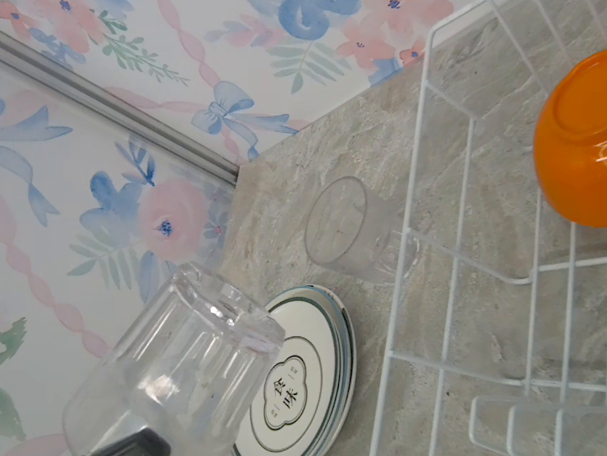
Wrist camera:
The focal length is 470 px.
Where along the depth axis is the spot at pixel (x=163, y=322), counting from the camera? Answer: Looks like 0.214 metres.
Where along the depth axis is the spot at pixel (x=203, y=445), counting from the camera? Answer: Looks like 0.207 metres.
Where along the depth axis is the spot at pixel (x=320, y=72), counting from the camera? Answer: Looks like 0.662 metres.
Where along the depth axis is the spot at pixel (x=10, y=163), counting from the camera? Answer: Looks like 0.694 metres.
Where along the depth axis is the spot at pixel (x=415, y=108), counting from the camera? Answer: Looks like 0.553 metres.
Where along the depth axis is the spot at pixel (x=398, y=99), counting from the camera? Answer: Looks like 0.583 metres.
